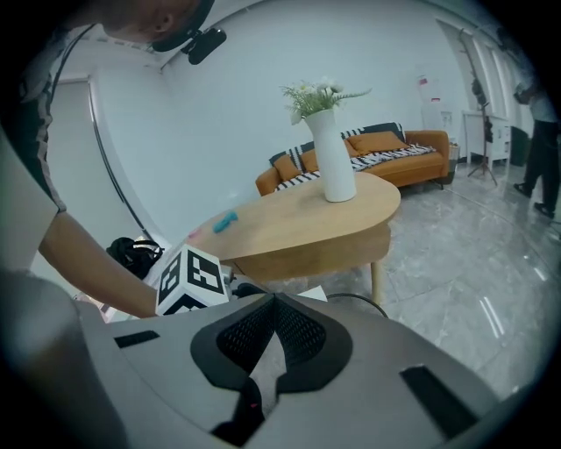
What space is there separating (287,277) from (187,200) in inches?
53.43

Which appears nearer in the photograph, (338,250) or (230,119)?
(338,250)

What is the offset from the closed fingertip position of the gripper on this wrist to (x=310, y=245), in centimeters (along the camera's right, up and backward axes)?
(7.2, 2.0, -15.4)

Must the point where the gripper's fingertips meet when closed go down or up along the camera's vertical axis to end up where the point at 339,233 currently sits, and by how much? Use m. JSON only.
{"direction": "up", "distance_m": 0.044}

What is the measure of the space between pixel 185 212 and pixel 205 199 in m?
0.338

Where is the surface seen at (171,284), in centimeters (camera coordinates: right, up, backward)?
(-11.2, -5.9, -11.1)

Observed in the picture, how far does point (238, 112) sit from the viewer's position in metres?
1.155

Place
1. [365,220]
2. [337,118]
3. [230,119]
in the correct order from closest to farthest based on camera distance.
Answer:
1. [365,220]
2. [337,118]
3. [230,119]

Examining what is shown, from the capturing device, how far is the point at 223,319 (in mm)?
61

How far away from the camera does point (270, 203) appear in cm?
56.3

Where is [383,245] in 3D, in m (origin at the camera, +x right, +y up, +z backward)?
(0.239, -0.037, -0.255)

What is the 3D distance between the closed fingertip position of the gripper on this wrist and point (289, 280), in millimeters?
685

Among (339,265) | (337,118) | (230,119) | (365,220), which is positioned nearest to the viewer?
(365,220)

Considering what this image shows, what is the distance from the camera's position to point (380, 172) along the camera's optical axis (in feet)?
2.456

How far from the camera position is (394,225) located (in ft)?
2.351

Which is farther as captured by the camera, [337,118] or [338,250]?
[337,118]

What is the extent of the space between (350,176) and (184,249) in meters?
0.375

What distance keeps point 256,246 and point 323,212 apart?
193mm

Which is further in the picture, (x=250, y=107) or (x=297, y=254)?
(x=250, y=107)

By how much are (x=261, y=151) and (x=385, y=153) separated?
122.4 centimetres

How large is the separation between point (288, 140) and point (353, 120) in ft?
2.402

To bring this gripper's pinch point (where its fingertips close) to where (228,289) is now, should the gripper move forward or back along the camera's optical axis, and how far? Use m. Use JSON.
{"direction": "forward", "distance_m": 0.076}

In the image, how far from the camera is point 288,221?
368mm

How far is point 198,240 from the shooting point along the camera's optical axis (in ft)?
1.804

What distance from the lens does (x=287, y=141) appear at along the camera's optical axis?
1288 mm

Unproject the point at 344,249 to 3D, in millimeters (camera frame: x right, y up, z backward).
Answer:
(142, -44, -265)

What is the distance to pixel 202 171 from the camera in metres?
1.449
